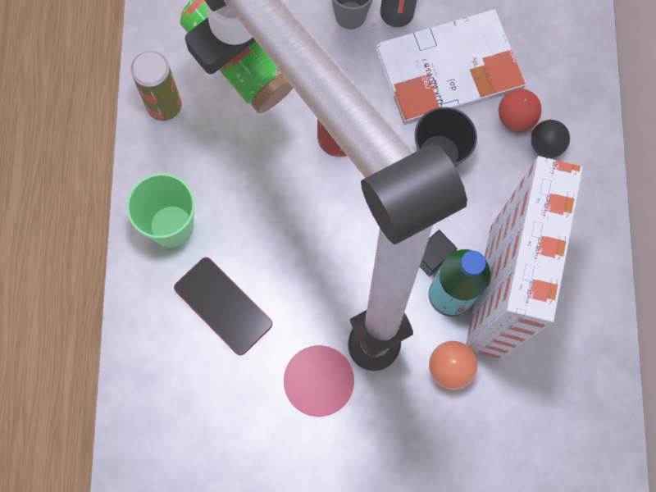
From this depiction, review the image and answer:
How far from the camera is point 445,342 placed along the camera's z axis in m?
1.30

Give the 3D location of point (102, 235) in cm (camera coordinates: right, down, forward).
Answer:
(-53.0, -2.4, 221.4)

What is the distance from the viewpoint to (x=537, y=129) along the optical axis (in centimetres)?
137.8

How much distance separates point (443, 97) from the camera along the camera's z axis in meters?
1.42

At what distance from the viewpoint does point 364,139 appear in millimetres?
731

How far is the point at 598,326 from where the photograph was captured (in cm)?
135.1

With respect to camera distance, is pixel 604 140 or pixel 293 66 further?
pixel 604 140

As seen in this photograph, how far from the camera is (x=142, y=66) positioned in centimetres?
129.5

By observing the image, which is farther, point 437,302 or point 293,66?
point 437,302

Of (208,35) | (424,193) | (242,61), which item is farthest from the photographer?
(242,61)

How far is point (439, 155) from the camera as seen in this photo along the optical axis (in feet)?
2.28

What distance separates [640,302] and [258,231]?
65.2 cm

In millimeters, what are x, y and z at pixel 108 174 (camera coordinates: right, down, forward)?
(-524, -171, 2252)

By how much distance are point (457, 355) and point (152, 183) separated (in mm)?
479

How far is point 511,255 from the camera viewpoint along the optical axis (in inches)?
43.89

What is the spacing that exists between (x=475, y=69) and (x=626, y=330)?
44.7cm

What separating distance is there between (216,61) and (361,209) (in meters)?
0.40

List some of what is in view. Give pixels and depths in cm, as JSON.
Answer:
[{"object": "phone", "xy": [223, 306], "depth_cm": 134.1}]
